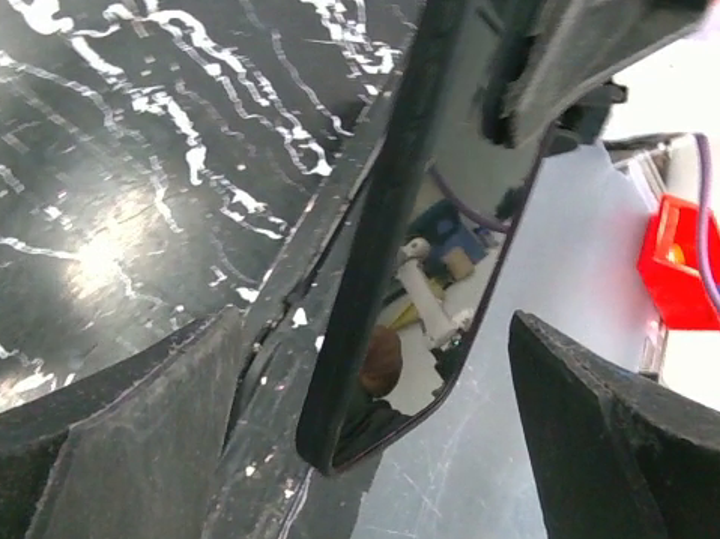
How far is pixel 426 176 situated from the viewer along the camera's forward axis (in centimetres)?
12.2

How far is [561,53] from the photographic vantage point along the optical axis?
13.4 cm

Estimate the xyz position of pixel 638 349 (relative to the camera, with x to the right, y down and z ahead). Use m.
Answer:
(0.369, 0.106, 0.767)

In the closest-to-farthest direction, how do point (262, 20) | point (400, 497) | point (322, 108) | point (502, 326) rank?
point (262, 20) < point (322, 108) < point (400, 497) < point (502, 326)

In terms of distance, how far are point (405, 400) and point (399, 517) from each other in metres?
0.310

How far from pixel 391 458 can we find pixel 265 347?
0.137 m

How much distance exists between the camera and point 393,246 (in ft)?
0.405

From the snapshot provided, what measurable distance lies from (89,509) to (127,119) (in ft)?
0.898

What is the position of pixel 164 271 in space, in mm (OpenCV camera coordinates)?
(-105, 1, 320)

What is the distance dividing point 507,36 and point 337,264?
0.959 ft

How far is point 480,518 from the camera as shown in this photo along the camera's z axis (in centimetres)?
49.9

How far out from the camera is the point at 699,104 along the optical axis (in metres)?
0.370

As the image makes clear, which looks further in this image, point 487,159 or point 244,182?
point 244,182

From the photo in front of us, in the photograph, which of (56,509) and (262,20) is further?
(262,20)

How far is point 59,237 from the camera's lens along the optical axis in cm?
28.4

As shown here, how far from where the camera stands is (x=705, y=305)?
762 millimetres

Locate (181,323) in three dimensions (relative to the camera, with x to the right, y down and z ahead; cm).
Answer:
(-9.7, 2.9, 32.5)

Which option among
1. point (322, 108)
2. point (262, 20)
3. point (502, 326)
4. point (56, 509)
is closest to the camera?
point (56, 509)

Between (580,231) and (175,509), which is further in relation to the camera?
(580,231)

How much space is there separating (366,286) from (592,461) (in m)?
0.056

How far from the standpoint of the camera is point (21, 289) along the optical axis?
0.272 meters

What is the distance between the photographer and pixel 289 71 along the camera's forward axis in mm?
388

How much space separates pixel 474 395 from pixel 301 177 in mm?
246
